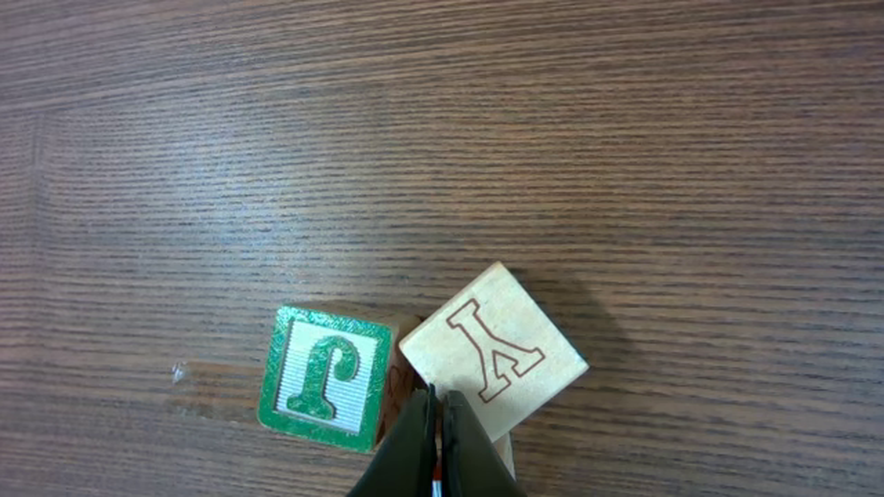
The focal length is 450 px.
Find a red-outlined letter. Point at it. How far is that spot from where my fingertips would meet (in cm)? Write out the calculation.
Where the fingertips would meet: pixel (436, 411), depth ≈ 9.5 cm
Red-outlined letter: pixel (495, 349), depth ≈ 9.9 cm
Forward = object depth − fingertip depth = 9.9 − 9.5 = 0.4 cm
Right of the fingertips ≈ 1.3 cm
Down from the fingertips ≈ -1.2 cm
Distance = √(forward² + right² + down²) = √(0.4² + 1.3² + (-1.2)²) = 1.8 cm
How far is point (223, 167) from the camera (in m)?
0.148
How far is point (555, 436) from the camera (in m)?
0.121
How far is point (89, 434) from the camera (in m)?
0.150
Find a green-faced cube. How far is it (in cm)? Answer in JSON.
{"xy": [333, 385], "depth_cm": 10.4}
